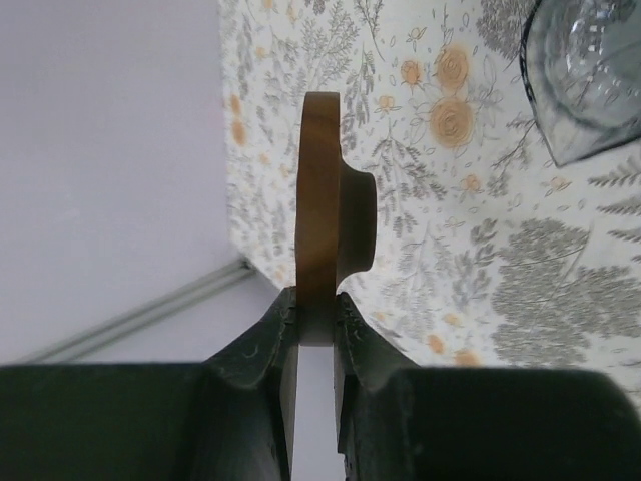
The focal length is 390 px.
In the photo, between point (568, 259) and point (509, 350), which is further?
point (509, 350)

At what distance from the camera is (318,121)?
0.388ft

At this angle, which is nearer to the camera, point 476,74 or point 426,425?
point 426,425

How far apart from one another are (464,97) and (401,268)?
0.187m

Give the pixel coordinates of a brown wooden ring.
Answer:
(323, 191)

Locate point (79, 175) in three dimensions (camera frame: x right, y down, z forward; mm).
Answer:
(-311, -88, 497)

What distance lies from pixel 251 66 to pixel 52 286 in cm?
41.3

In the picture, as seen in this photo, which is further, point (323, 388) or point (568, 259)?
point (323, 388)

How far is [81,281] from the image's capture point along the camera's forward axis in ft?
1.891

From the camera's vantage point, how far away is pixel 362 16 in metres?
0.341

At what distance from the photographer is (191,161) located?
1.965ft

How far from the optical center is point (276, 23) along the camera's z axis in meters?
0.428

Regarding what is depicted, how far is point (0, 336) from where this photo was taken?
536 millimetres

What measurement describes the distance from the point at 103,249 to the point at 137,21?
31.3 cm

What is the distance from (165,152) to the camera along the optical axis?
56.2 centimetres

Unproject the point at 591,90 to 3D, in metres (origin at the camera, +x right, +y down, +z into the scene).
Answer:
(0.165, -0.094, 0.236)

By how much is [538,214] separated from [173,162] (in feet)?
1.609

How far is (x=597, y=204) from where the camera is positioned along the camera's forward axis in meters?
0.256
